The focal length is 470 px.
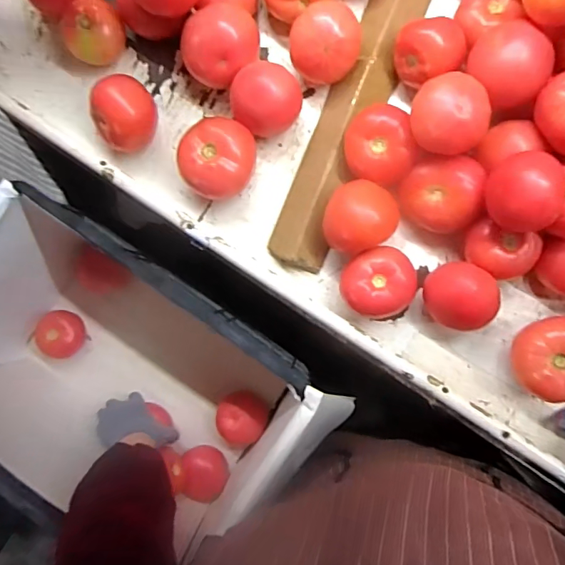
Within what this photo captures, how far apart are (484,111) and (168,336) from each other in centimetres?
60.0

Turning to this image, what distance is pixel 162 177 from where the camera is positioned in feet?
1.966

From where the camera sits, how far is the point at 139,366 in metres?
0.845

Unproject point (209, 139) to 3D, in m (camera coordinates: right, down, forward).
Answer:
(-0.083, -0.162, 0.526)

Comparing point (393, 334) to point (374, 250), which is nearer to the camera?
point (374, 250)

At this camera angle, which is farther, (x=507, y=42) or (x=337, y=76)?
(x=337, y=76)

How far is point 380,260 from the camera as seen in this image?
0.505 metres

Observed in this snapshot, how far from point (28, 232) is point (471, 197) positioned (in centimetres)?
57.0

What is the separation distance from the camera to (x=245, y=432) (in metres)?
0.730

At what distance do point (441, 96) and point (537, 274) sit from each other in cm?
23.1

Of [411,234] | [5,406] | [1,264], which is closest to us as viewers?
[411,234]

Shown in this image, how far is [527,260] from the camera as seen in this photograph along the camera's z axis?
0.504 m

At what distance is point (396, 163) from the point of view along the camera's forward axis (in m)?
0.514

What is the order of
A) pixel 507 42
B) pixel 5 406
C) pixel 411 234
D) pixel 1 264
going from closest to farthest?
pixel 507 42, pixel 411 234, pixel 1 264, pixel 5 406

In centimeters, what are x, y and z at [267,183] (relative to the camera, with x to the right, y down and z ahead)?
(-1.9, -12.4, 58.2)

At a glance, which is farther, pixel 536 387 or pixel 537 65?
pixel 536 387

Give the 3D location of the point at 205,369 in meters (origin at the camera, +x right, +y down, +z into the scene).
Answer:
(-0.137, 0.157, 0.833)

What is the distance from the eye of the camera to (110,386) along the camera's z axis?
83.0 cm

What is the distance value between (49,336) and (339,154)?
1.832ft

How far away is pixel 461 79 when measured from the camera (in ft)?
1.472

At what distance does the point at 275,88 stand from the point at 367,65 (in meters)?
0.116

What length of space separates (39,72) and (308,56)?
0.356 metres

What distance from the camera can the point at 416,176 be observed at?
20.21 inches
